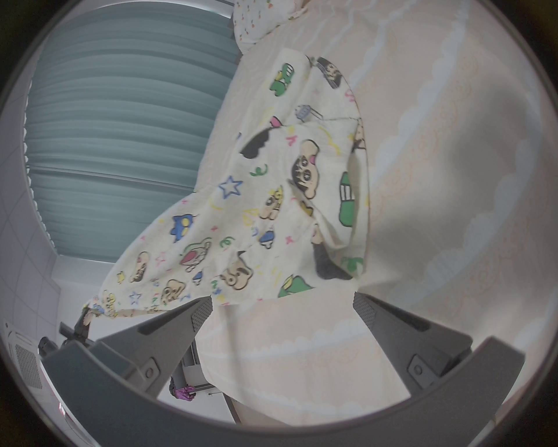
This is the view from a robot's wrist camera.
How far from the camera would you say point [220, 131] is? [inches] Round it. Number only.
24
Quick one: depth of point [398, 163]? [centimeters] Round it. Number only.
7
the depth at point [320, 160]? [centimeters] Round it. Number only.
11
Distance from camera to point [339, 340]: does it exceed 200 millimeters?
No
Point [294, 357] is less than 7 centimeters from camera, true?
No
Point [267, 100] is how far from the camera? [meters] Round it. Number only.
0.17
